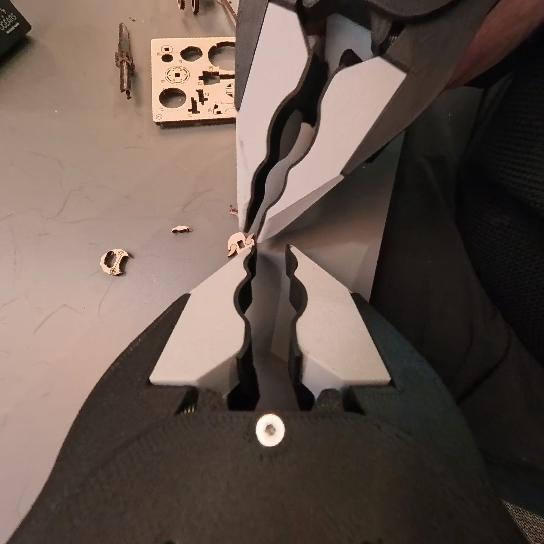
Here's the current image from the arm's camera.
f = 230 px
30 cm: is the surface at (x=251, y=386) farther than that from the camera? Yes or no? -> no
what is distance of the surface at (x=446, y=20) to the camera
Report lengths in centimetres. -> around 7.7 cm
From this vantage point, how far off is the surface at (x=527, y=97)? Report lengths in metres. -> around 0.123 m
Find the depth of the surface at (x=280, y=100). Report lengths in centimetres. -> around 10.5 cm
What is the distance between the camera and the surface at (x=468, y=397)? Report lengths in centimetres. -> around 15.1 cm
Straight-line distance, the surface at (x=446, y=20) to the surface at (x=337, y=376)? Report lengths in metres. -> around 0.122 m
